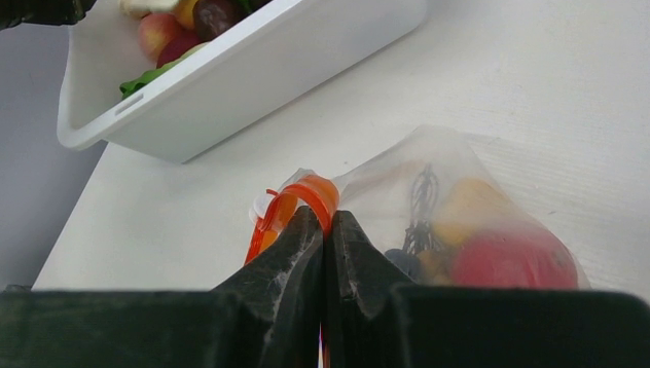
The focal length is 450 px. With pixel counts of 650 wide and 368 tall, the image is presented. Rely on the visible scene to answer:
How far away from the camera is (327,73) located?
0.484 m

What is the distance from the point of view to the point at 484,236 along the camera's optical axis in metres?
0.350

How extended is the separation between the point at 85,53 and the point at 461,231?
0.485 meters

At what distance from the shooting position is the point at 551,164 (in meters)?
0.361

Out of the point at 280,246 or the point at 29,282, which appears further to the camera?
the point at 29,282

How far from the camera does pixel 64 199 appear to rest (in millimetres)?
690

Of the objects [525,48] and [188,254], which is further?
[188,254]

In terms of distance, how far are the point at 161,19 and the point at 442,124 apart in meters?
0.424

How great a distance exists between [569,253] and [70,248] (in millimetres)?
626

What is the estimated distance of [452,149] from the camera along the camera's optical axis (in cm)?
40.4

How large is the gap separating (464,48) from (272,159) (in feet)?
0.780

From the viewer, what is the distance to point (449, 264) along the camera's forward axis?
357 mm

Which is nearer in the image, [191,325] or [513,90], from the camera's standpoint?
[191,325]

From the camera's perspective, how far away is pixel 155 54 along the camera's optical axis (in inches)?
24.12

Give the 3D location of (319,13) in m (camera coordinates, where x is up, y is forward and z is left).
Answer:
(0.155, 0.396, 0.005)

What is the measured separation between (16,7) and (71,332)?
48.9cm

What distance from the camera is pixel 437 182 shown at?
396mm

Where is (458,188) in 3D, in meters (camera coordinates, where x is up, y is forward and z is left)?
(-0.004, 0.384, -0.116)

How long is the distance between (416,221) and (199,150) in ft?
0.959

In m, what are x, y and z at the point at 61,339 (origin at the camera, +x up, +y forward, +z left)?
(-0.011, 0.033, 0.019)

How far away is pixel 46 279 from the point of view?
638 millimetres

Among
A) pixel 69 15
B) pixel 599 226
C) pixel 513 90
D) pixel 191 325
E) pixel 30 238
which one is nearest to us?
pixel 191 325

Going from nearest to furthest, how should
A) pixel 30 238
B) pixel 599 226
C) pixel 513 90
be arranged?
1. pixel 599 226
2. pixel 513 90
3. pixel 30 238
